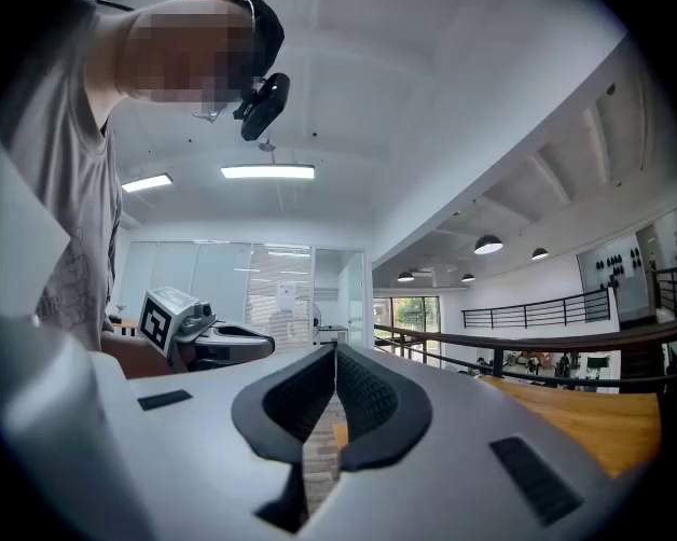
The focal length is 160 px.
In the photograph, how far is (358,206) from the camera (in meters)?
3.001

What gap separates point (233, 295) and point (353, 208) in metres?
2.591

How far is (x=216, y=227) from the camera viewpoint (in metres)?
2.540

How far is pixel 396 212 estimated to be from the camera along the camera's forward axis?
2.059m

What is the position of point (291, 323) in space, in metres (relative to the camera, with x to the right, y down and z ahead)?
(-0.704, 0.804, 2.342)

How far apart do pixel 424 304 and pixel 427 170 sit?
17.707 ft

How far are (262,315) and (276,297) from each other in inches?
13.39

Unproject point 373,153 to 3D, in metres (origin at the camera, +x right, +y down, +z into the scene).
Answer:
(0.538, -1.793, 2.154)

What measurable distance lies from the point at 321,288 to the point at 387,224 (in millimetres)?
2715

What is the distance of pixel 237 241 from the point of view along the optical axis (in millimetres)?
2505

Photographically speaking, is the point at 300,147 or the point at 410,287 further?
the point at 410,287

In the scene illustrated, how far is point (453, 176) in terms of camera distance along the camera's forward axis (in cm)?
106.6

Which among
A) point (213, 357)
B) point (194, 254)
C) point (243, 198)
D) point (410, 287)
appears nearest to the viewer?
point (213, 357)

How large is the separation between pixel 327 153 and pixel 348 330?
3341 millimetres

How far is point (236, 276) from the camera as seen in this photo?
2393 millimetres

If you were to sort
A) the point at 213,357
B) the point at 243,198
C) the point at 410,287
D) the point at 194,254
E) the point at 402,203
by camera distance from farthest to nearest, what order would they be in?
1. the point at 410,287
2. the point at 243,198
3. the point at 194,254
4. the point at 402,203
5. the point at 213,357

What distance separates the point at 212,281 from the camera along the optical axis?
2320 mm

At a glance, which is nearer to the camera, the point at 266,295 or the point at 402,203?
the point at 402,203

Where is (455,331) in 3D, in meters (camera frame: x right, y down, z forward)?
(4.494, 2.359, 5.298)

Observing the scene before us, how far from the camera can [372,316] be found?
8.493 feet

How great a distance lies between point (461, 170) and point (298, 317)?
258.1 cm

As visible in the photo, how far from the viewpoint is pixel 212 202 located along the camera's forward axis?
261.4 cm

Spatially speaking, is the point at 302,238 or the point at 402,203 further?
the point at 302,238
